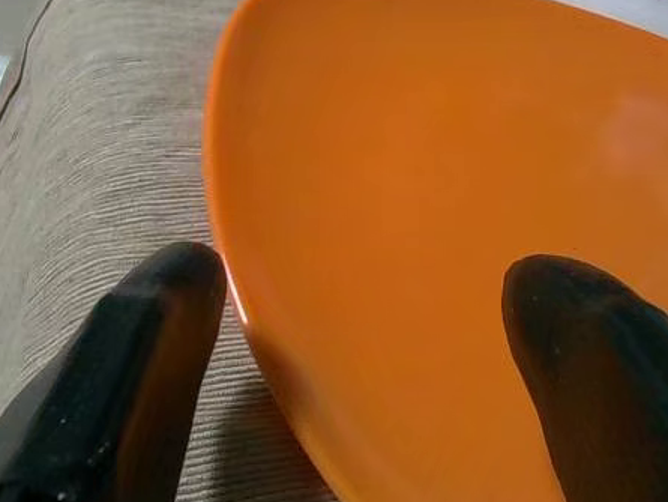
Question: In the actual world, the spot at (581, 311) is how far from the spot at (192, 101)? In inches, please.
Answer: 4.6 inches

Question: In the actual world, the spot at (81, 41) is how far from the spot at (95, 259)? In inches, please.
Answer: 3.3 inches

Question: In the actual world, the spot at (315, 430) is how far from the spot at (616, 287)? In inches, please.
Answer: 2.2 inches

